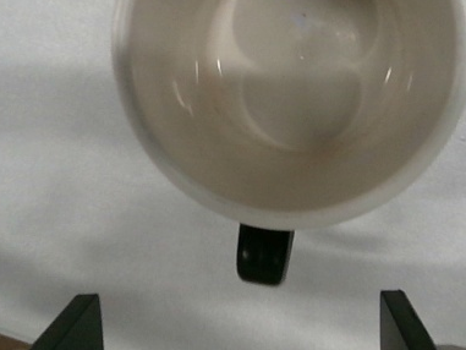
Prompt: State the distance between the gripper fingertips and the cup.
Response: 0.107 m

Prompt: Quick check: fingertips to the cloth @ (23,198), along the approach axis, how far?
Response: 0.065 m

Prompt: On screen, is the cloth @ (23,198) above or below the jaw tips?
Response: Above

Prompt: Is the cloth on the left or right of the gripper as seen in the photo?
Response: Left

